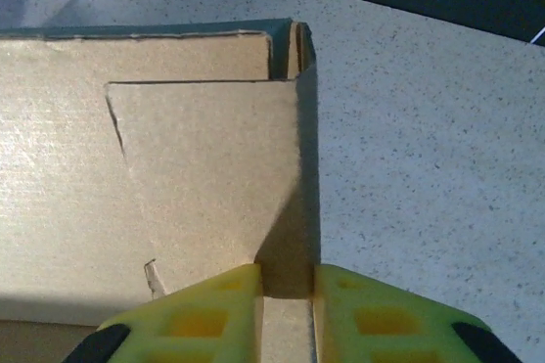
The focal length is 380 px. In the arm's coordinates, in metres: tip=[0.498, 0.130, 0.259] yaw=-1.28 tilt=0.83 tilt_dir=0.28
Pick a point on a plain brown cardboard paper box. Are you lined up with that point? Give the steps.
Plain brown cardboard paper box: pixel (122, 153)
Spot straight below the gripper: (287, 284)
Offset right in the image ≈ -0.037 m
Offset up in the image ≈ 0.028 m
Image right, in the arm's axes = (cos(yaw), sin(yaw)) = (cos(-1.28), sin(-1.28)) = (0.287, -0.958)
Image up, in the arm's axes = (-sin(yaw), cos(yaw)) = (0.958, 0.287)
Move = offset right * image right + offset up * image up = -0.037 * (0.287, -0.958) + 0.028 * (0.958, 0.287) = (0.016, 0.043) m
New position = tip + move = (0.498, 0.130) + (0.016, 0.043) = (0.514, 0.173) m
Length of the move = sqrt(0.016^2 + 0.043^2) = 0.046 m
Lined up (within 0.02 m)? 0.046 >= 0.02, so no
